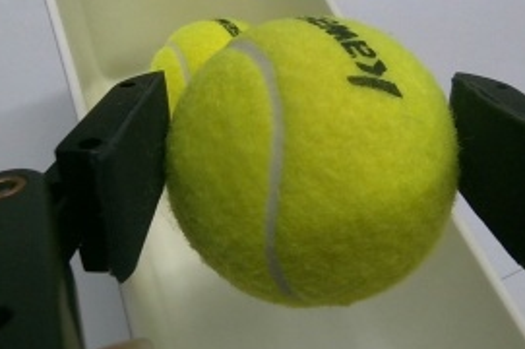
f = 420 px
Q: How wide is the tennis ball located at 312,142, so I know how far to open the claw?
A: Roughly 2.2 inches.
